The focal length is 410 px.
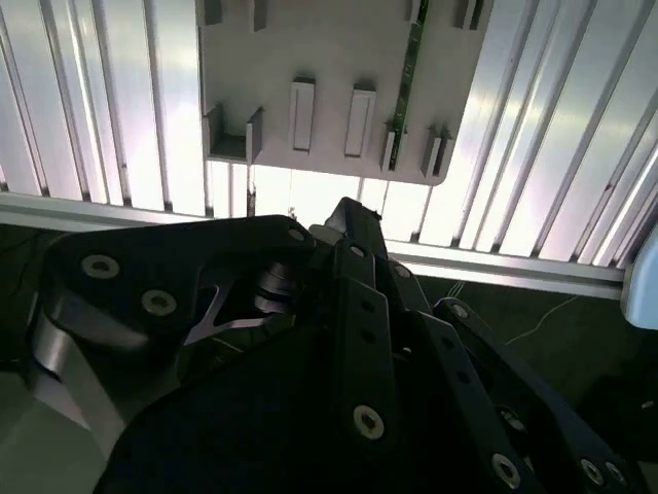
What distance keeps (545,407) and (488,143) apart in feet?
0.956

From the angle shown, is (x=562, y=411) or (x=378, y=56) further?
(x=378, y=56)

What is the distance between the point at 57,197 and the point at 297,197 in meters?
0.234

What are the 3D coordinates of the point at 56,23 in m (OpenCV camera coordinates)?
(-0.208, -0.169, 0.309)

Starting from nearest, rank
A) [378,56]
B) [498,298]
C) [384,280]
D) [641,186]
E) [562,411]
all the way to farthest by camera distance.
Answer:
[562,411], [384,280], [378,56], [641,186], [498,298]

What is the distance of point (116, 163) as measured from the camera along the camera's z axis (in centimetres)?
36.9

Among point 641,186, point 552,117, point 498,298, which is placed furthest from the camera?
point 498,298

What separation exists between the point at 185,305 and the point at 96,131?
1.142 ft

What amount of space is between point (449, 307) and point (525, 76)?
26.9 centimetres

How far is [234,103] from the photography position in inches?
12.92

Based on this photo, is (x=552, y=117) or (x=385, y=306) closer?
(x=385, y=306)

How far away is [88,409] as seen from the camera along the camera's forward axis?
72mm

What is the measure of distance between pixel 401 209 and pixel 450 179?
51 mm

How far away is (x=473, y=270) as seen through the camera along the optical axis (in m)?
0.408

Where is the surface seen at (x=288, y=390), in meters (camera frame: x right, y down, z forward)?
(-0.007, 0.026, 0.073)

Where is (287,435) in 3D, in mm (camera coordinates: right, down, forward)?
(-6, 31, 65)

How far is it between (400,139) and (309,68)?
0.289 feet

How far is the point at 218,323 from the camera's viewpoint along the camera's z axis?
106 mm

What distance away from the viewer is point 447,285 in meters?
1.437

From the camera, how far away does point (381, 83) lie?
314 mm

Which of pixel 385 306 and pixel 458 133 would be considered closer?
pixel 385 306

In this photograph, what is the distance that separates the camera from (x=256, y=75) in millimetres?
316

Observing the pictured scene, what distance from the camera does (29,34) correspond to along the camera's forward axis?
315mm
